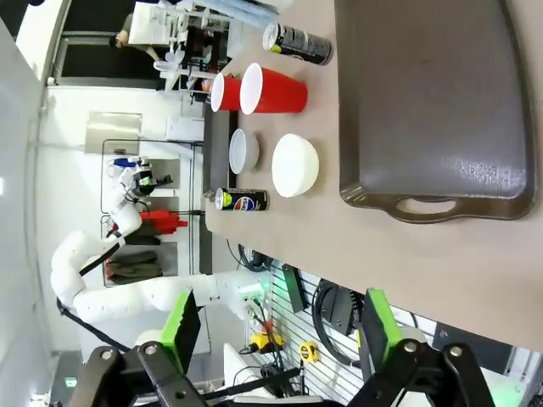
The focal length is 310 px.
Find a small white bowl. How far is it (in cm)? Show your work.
Position in the image: (243, 153)
Edges: (244, 132), (244, 171)
Size in pixels = 171 - 132 = 39 px
True size ~ 9.4 cm
Distance from the camera = focal length * true size / size in pixels = 310 * 9.4 / 39 = 74.7 cm
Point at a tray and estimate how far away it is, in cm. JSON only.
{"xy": [436, 120], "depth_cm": 32.2}
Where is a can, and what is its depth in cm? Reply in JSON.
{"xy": [285, 40], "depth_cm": 44.2}
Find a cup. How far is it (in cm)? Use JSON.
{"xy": [268, 91], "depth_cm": 51.2}
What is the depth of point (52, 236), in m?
3.25
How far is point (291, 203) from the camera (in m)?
0.63
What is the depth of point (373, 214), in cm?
42.6
